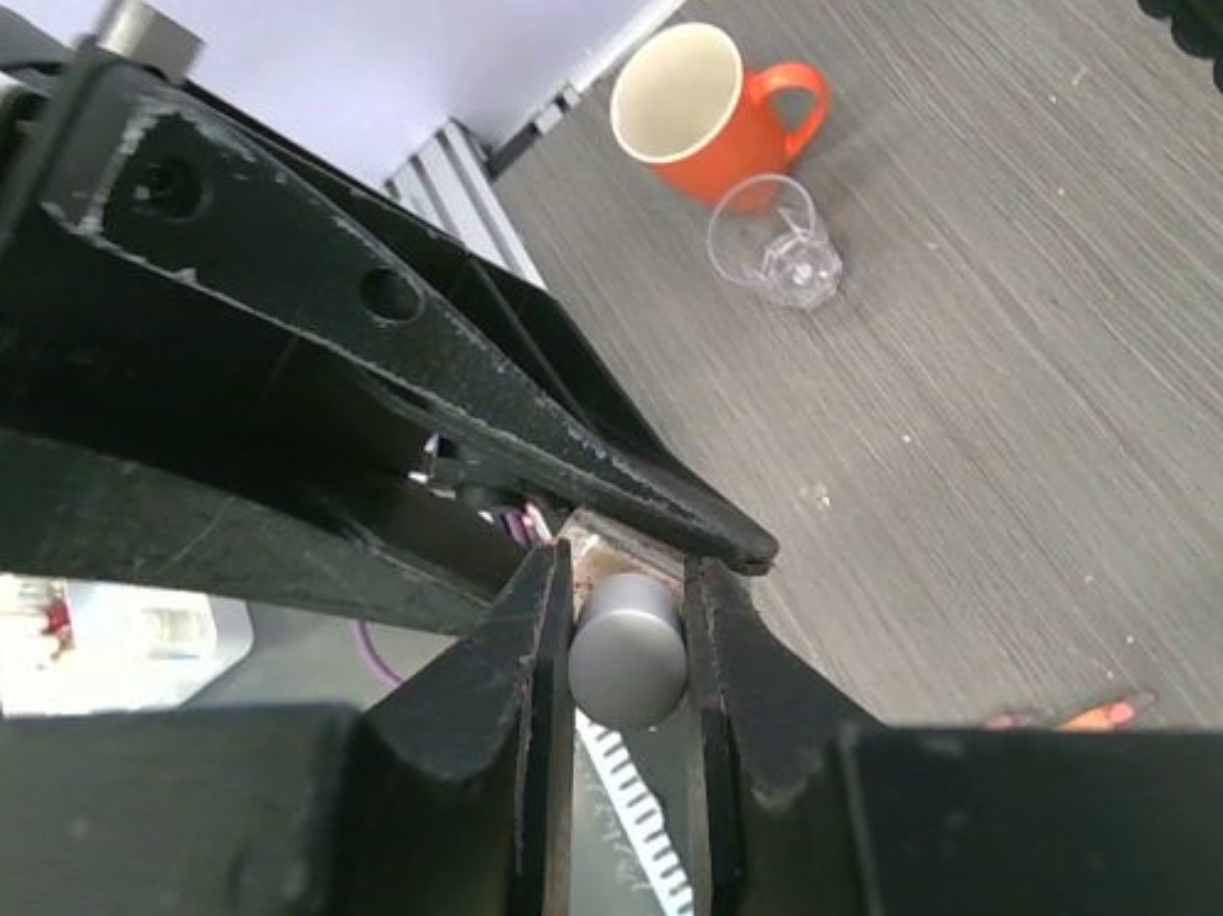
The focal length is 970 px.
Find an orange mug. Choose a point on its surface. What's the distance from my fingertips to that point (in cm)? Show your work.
Where the fingertips would meet: pixel (637, 573), depth ≈ 14.9 cm
Orange mug: pixel (692, 114), depth ≈ 55.9 cm
Ahead = object depth − fingertip depth = 55.9 − 14.9 = 41.0 cm
Right of the fingertips ≈ 2.4 cm
Down from the fingertips ≈ -21.7 cm
Total distance = √(ahead² + right² + down²) = √(41.0² + 2.4² + (-21.7)²) = 46.5 cm
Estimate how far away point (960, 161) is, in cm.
54.9
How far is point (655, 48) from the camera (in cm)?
54.1
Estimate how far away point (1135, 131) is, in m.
0.506
